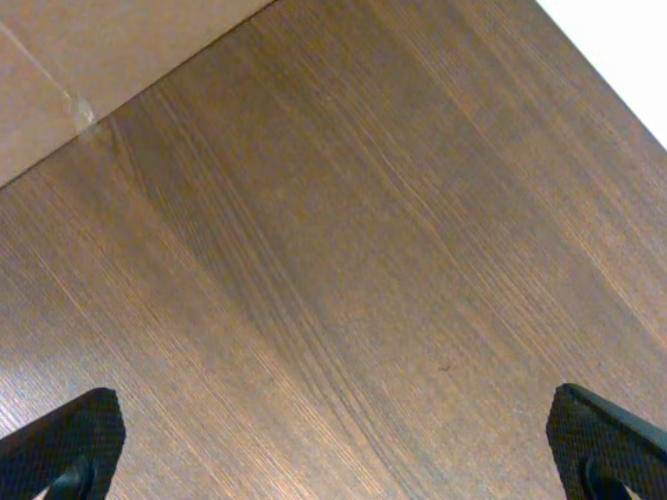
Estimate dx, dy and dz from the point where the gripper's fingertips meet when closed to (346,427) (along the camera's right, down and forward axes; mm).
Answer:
(11, 114, 280)

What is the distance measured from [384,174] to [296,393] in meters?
0.21

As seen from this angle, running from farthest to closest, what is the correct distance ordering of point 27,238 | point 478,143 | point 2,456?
point 478,143 > point 27,238 > point 2,456

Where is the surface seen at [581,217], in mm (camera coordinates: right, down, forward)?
(240, -32, 432)

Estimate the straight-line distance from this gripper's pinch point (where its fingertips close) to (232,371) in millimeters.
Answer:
295

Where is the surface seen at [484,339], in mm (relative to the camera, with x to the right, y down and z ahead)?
(135, 80, 401)

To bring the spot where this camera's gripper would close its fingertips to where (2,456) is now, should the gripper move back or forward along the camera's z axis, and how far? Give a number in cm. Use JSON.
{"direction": "back", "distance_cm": 3.0}

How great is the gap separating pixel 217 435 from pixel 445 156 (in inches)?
12.41

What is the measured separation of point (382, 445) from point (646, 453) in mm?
339

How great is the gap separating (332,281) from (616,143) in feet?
1.05

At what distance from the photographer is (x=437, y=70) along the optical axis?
17.16 inches

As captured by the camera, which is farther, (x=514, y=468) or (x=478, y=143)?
(x=478, y=143)

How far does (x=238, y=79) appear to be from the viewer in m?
0.41

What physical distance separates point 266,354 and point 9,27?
34.9 cm

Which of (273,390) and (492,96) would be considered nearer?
(273,390)

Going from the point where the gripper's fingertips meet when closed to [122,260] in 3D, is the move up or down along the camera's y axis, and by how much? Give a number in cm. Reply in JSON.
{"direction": "up", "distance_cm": 2.5}

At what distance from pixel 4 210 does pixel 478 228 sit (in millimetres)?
405

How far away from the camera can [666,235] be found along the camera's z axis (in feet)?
1.45

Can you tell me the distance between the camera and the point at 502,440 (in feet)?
1.28

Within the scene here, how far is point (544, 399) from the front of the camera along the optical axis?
1.311ft

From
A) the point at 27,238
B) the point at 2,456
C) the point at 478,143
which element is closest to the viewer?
the point at 2,456

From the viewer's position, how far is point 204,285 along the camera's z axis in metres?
0.38

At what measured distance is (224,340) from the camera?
37.3cm

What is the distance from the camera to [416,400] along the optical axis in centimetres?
38.6

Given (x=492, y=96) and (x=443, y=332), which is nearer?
(x=443, y=332)

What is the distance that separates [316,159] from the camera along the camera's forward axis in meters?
0.41

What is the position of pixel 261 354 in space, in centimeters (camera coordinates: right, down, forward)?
(-5.9, 8.7, 37.5)
